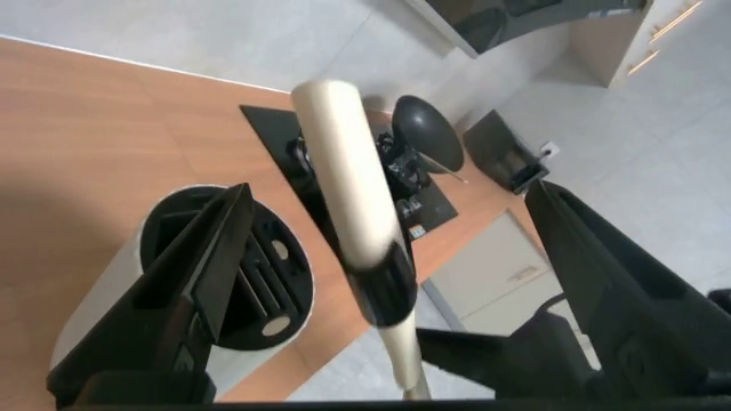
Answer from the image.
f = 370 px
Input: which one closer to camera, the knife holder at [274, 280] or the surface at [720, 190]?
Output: knife holder at [274, 280]
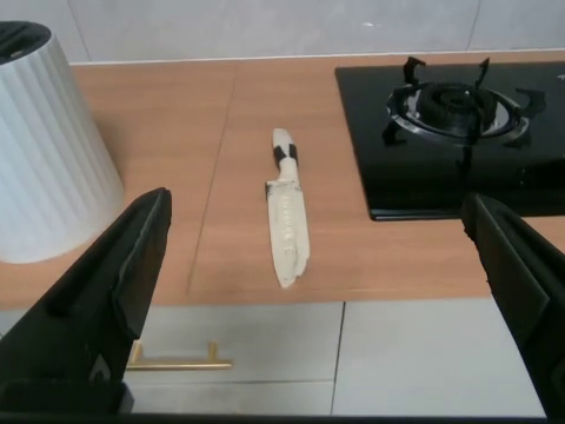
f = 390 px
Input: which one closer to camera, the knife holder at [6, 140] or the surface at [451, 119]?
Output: knife holder at [6, 140]
